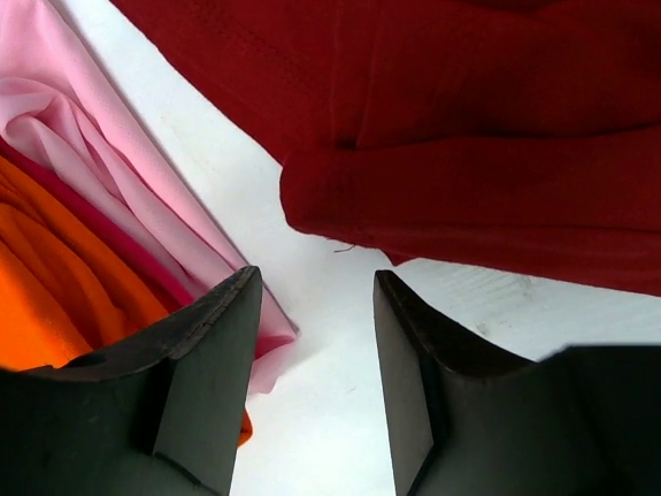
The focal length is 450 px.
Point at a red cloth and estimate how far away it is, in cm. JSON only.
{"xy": [471, 104], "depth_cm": 12.4}
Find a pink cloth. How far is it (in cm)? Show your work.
Location: (47, 98)
Edge pixels: (50, 170), (128, 111)
Apparent size = √((128 - 50)² + (170 - 111)²) = 98 px
Real size ≈ 4.2 cm
Depth = focal length × real size / apparent size = 450 × 4.2 / 98 = 19.3 cm
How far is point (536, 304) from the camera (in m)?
0.17
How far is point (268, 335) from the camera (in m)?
0.22
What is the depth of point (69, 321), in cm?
16.4
